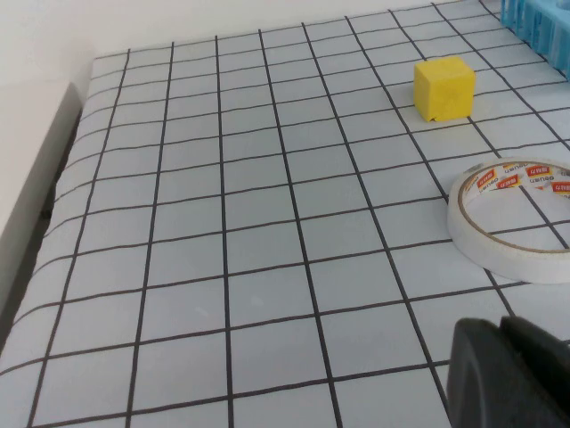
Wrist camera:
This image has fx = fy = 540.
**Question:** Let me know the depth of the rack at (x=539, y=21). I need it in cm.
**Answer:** 50.2

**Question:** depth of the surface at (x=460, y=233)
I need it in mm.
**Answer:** 325

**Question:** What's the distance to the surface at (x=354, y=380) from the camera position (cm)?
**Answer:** 26.9

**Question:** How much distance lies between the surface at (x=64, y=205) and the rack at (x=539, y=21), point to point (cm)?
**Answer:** 44.6

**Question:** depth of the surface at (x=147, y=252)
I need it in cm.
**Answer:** 36.0

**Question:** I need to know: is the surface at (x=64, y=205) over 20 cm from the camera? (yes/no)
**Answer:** yes

